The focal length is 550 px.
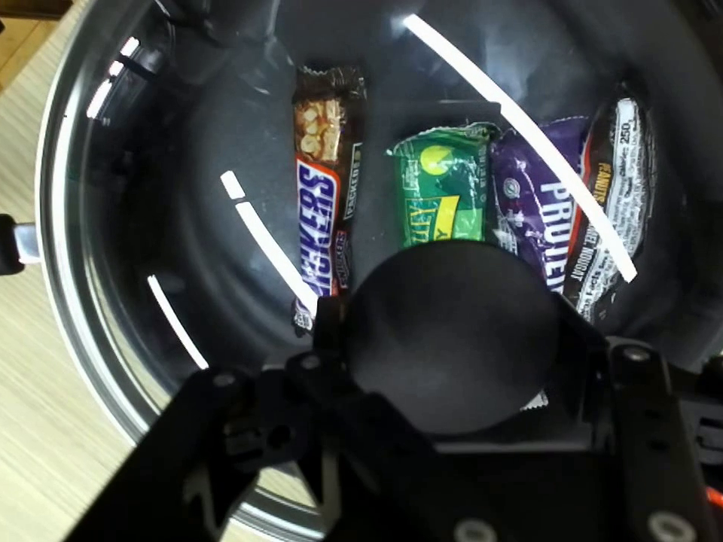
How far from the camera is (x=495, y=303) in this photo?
143 mm

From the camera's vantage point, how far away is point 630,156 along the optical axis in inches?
9.36

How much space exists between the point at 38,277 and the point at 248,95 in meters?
0.164

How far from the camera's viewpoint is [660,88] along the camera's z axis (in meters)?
0.237

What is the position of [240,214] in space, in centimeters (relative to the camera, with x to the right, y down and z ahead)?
(-6.2, -2.9, 28.0)

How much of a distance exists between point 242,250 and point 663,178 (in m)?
0.200

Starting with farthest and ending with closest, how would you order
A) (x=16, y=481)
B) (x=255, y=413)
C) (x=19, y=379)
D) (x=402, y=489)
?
(x=16, y=481) → (x=19, y=379) → (x=255, y=413) → (x=402, y=489)

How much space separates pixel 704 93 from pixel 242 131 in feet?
0.655

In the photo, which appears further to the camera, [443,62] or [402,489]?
[443,62]

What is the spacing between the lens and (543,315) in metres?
0.143

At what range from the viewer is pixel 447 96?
0.261m

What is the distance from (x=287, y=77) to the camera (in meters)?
0.257

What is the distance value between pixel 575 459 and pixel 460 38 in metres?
0.208

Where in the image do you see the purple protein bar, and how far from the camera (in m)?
(533,214), 0.248 m

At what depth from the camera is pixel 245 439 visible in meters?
0.107

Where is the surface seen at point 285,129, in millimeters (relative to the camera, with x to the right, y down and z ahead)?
(-37, -69, 266)

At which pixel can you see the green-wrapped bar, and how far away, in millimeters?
(442, 184), 248 millimeters

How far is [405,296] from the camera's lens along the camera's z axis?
14.3cm

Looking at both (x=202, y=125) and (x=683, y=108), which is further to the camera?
(x=202, y=125)
